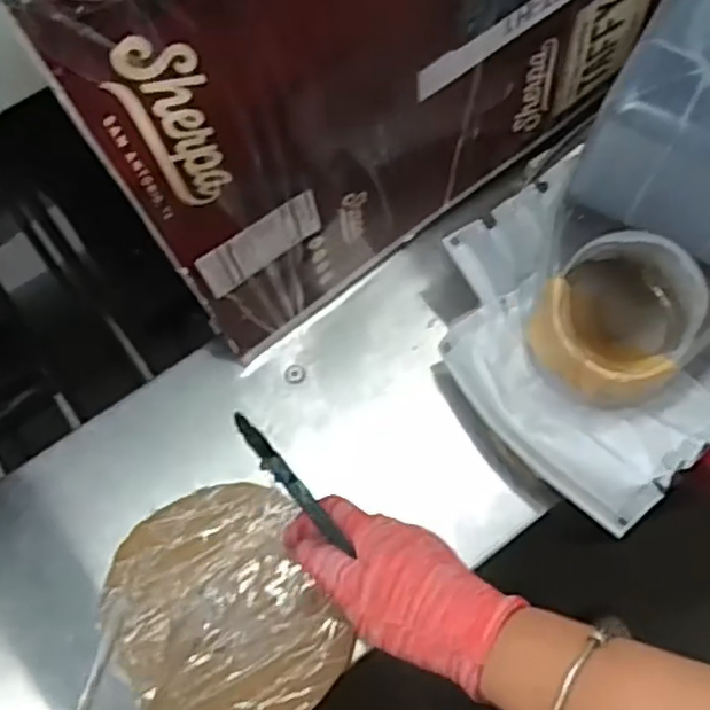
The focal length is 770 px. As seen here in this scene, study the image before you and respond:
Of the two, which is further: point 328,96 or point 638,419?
point 638,419

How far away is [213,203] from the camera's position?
1.372ft

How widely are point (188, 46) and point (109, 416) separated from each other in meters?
0.306

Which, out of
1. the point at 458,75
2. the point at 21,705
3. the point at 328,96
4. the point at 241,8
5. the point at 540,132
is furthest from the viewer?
the point at 540,132

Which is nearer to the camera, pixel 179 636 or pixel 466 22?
pixel 466 22

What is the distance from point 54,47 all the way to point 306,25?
117mm

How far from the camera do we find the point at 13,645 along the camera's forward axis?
1.717 feet

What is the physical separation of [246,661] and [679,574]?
938 millimetres

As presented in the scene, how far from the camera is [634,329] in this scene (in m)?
0.499

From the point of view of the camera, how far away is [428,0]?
1.284 feet

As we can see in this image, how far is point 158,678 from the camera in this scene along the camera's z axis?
1.593ft

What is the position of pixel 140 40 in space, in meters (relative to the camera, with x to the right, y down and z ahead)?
(-0.090, -0.132, 0.323)

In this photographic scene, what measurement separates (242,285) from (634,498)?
278 millimetres

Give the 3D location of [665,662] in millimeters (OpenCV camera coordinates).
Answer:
(131, 130, 329)

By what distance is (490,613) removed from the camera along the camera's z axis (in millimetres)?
376

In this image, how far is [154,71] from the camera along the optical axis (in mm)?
337

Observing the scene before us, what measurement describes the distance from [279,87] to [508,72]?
19.2 centimetres

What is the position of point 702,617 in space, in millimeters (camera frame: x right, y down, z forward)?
(536, 405, 1201)

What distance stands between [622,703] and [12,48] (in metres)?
0.366

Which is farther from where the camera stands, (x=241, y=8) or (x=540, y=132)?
(x=540, y=132)

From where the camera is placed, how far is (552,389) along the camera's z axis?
0.517 metres

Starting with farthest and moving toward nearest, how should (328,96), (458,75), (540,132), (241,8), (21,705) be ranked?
(540,132)
(21,705)
(458,75)
(328,96)
(241,8)

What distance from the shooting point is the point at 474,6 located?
41.8 centimetres
